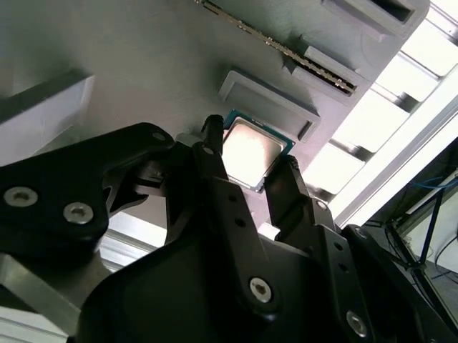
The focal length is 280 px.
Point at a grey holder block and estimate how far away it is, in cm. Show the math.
Position in the image: (253, 96)
Opposite edges: (224, 81), (313, 130)
Size in pixels = √((313 - 224)² + (130 - 81)²) = 102 px
Real size ≈ 5.7 cm
Depth = focal length · real size / size in pixels = 280 · 5.7 / 102 = 15.6 cm
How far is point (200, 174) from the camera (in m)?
0.10
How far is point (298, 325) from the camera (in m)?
0.07
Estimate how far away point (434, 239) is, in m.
1.16
